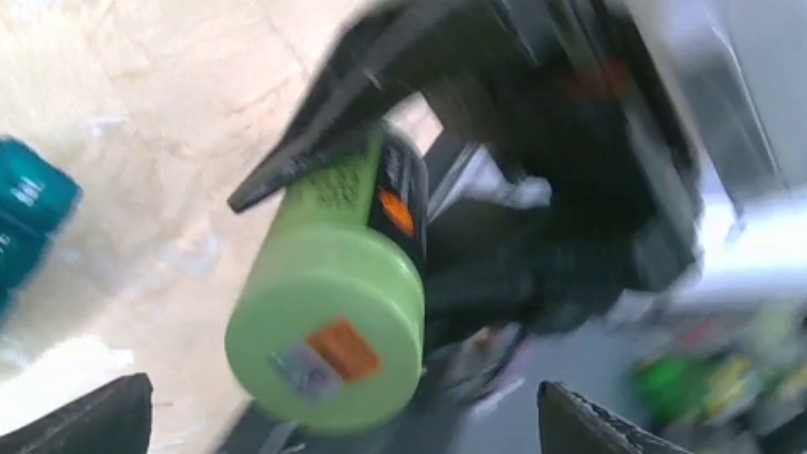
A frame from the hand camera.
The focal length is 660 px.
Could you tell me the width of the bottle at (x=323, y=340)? About 1.8 inches, judging by the image.
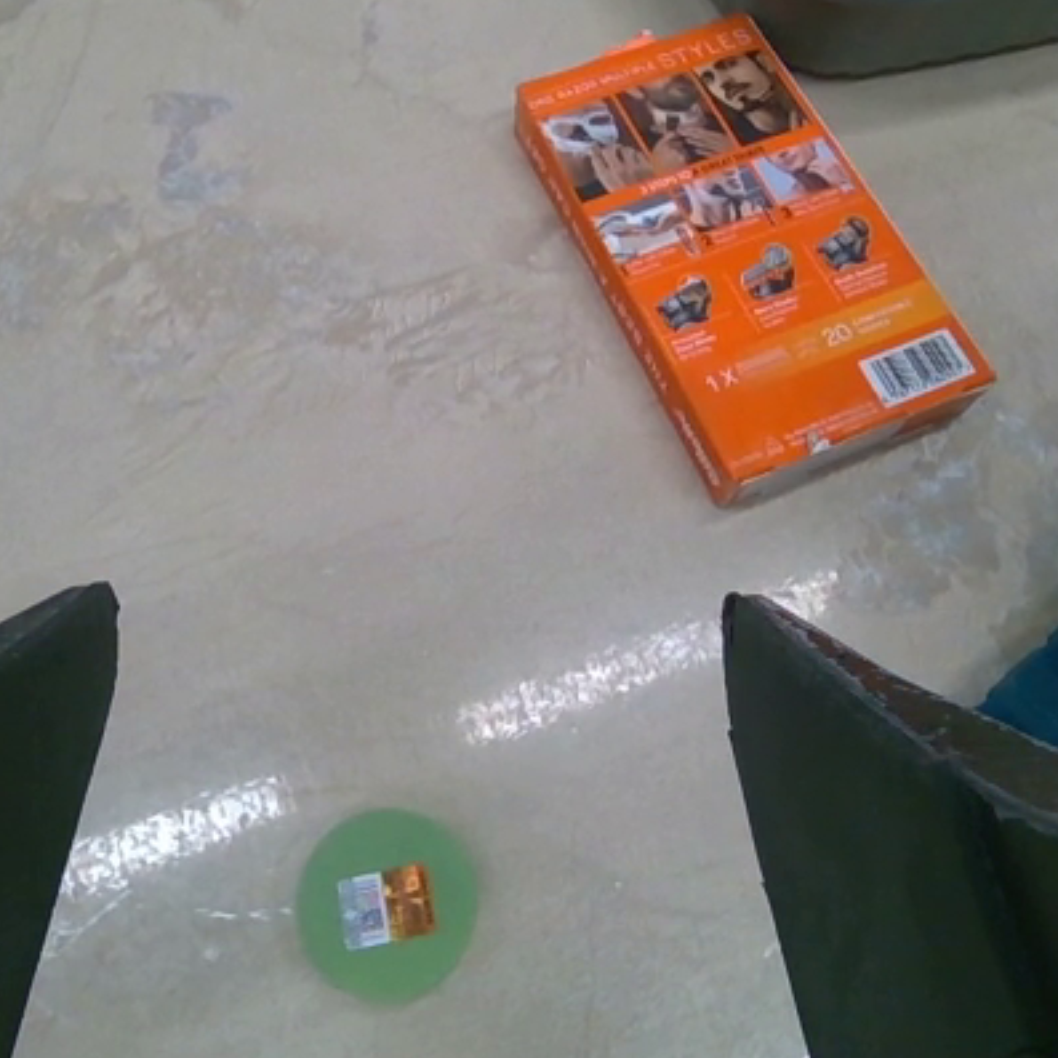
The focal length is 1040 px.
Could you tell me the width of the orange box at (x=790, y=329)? About 4.0 inches, judging by the image.
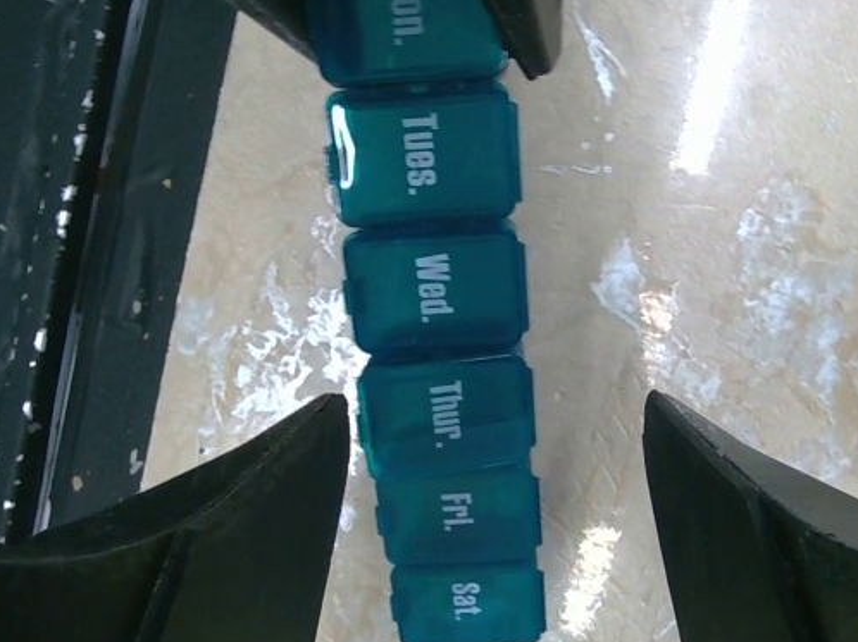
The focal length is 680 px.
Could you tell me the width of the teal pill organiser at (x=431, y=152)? About 1.0 inches, judging by the image.
